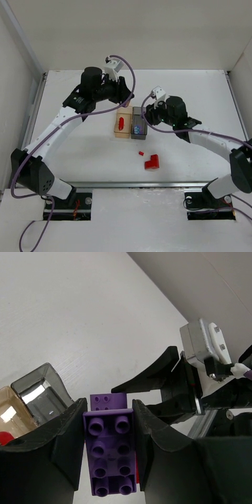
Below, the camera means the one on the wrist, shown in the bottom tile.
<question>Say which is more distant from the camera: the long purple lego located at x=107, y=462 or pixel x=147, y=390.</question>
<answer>Pixel x=147, y=390.</answer>
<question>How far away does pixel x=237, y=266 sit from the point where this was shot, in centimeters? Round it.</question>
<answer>58 cm.</answer>
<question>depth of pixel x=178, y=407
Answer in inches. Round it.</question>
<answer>9 in.</answer>
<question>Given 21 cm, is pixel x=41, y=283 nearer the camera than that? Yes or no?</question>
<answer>No.</answer>
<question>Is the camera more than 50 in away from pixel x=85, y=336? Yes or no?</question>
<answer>No.</answer>
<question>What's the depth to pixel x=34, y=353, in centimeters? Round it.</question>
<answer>44 cm.</answer>
